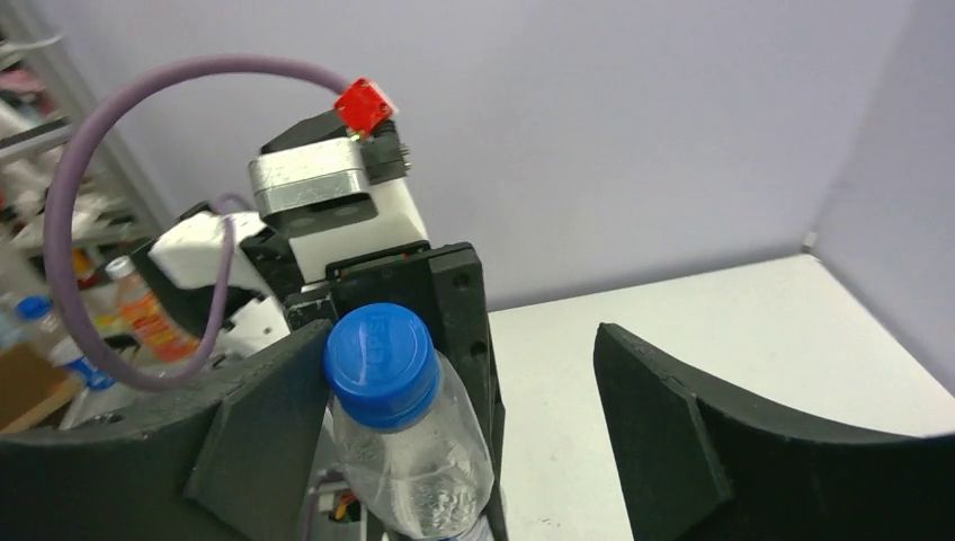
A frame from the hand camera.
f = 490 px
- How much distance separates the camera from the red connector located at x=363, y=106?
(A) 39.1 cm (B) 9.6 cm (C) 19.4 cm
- C
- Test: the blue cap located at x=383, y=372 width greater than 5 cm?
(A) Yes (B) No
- B
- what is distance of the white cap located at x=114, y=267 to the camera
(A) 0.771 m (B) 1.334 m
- A
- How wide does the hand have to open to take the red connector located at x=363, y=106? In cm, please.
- 1.9 cm
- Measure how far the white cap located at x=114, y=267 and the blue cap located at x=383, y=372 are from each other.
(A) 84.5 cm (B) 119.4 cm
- A
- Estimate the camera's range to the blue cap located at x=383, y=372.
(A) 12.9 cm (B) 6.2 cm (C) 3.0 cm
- A
